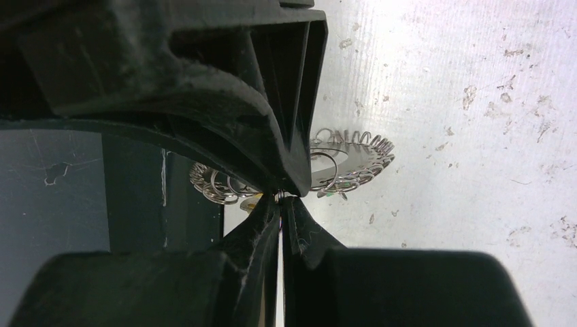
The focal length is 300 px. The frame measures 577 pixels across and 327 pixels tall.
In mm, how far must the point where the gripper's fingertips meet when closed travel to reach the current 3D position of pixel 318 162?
133

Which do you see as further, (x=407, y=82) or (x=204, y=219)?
(x=204, y=219)

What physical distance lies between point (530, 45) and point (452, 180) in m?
0.134

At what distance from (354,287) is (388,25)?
11.04 inches

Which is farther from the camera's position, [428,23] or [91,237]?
[91,237]

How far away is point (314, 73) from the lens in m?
0.125

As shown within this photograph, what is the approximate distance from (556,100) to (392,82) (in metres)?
0.146

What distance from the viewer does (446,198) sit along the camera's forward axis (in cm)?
29.4

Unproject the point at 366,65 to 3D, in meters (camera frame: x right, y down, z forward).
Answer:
(0.074, -0.090, 0.272)

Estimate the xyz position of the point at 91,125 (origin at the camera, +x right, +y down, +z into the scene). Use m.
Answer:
(-0.048, -0.009, 0.073)

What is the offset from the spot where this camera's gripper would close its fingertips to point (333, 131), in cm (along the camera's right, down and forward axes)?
(4.9, -4.9, 14.0)

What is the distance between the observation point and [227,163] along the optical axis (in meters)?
0.107

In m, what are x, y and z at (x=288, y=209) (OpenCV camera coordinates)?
(0.001, 0.018, 0.117)

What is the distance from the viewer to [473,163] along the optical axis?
28.3 cm

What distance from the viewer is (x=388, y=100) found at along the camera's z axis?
277mm

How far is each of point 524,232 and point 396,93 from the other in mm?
193

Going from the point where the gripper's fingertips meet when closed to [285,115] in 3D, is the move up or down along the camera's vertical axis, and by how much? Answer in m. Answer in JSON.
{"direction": "up", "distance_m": 0.036}

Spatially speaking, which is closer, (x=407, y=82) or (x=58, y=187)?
(x=407, y=82)

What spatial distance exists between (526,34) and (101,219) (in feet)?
1.527

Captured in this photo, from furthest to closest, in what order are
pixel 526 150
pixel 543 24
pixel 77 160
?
pixel 77 160
pixel 526 150
pixel 543 24

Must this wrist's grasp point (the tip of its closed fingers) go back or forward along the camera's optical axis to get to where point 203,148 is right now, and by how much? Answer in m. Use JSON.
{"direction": "back", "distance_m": 0.052}

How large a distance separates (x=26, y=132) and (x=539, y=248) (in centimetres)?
55.9

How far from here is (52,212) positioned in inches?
13.54

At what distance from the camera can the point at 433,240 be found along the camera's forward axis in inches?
12.02

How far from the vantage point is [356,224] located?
12.19 inches

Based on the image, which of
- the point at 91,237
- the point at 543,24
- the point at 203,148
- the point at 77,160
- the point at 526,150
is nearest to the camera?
the point at 203,148

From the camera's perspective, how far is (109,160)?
12.57 inches
